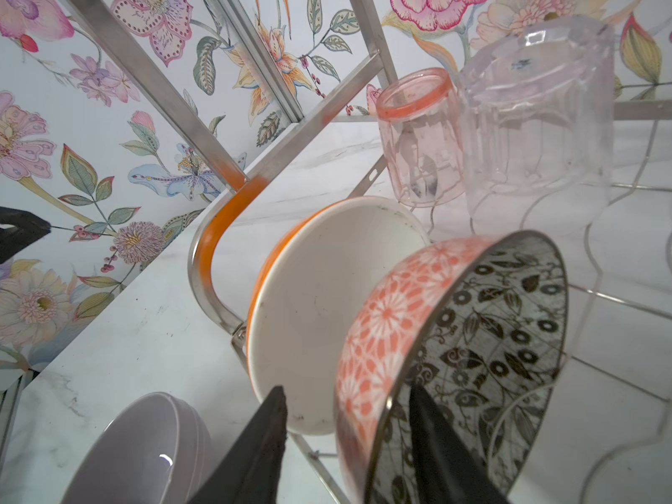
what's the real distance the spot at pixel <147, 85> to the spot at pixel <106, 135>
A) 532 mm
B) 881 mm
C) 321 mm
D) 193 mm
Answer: A
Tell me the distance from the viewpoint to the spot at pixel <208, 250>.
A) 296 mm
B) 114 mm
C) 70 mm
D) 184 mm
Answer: D
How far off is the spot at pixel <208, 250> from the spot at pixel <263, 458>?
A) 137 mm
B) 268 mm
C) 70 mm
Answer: A
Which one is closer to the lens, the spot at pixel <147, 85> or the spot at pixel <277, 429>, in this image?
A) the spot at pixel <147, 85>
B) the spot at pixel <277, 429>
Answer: B
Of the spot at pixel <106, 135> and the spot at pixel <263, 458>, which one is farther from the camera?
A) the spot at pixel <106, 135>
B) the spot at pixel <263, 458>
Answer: A
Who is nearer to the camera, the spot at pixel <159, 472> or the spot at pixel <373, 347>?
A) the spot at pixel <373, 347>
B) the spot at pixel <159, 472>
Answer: A
